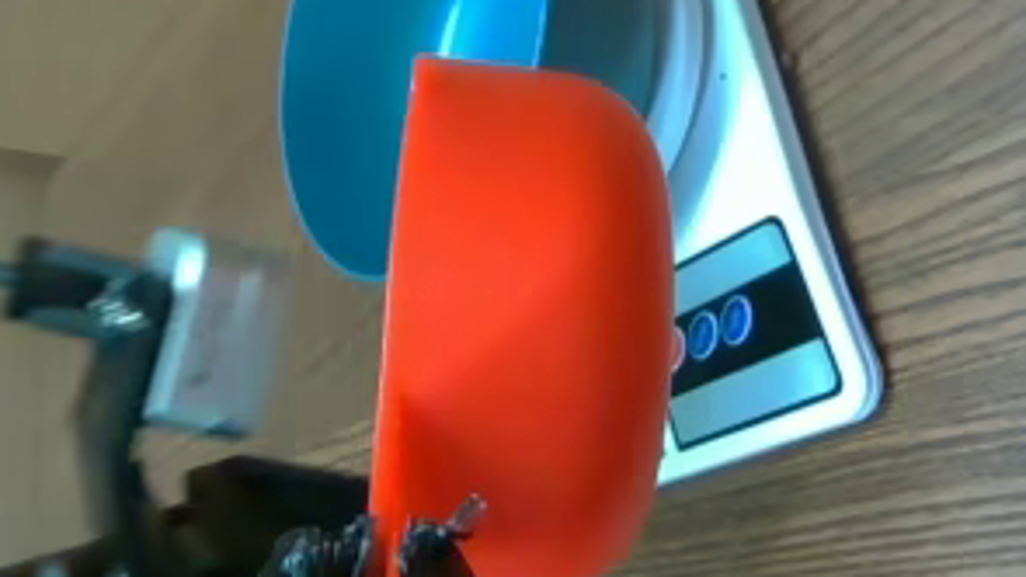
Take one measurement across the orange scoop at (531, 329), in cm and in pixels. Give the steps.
Actual span ≈ 2.9 cm
Endpoints: (388, 318), (669, 341)
Apparent span = sqrt((669 - 388)^2 + (341 - 318)^2) = 282 px
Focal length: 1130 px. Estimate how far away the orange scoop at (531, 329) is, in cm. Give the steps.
Depth = focal length * actual span / apparent span = 1130 * 2.9 / 282 = 11.6 cm
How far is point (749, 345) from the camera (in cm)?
34.4
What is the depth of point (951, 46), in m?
0.319
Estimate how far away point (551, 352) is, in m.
0.106
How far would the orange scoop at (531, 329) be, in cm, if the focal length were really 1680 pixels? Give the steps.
Depth = focal length * actual span / apparent span = 1680 * 2.9 / 282 = 17.3 cm
